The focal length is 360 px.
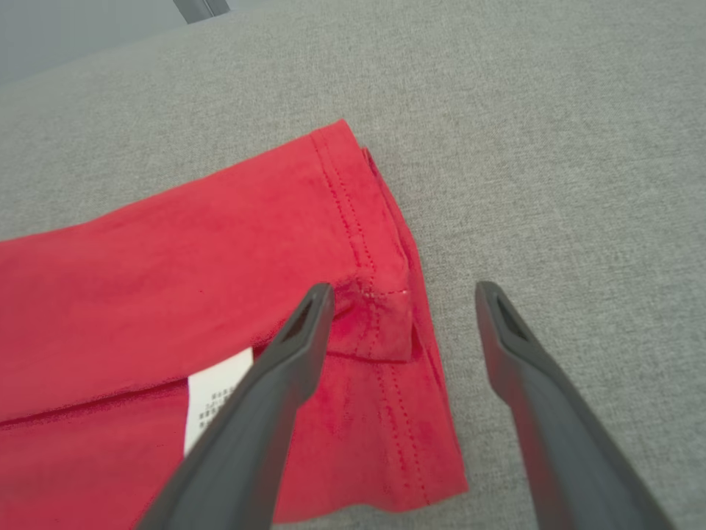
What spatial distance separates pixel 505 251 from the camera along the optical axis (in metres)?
0.14

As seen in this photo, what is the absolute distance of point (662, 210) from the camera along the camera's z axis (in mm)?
132

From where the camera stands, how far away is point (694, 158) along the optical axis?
0.457 ft

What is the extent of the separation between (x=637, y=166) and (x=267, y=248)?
158mm

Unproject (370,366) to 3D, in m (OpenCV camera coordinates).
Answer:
(0.006, 0.034, 0.122)

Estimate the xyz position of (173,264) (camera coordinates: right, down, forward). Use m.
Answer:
(-0.070, 0.000, 0.151)

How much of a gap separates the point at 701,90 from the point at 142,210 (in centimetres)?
27.1

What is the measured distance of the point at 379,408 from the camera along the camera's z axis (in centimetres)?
11.6

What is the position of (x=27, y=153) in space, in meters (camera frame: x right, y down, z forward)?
(-0.211, -0.073, 0.249)

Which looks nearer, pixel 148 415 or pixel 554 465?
pixel 554 465

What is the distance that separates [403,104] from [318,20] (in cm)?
11.9

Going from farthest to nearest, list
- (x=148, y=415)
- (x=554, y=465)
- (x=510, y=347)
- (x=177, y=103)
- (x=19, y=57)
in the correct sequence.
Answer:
(x=19, y=57) → (x=177, y=103) → (x=148, y=415) → (x=510, y=347) → (x=554, y=465)

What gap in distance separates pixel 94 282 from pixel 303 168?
96 millimetres

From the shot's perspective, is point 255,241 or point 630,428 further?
point 255,241

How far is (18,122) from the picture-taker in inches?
11.05

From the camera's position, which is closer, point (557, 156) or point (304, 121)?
point (557, 156)

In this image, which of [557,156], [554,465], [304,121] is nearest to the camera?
[554,465]

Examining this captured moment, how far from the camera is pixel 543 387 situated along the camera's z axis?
0.222 ft

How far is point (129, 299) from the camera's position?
14.9 cm

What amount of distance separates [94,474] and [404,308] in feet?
0.39

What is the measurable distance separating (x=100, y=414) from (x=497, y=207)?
16.9 centimetres

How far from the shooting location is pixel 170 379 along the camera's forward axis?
13.1cm

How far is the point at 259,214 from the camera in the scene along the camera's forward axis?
0.498 feet
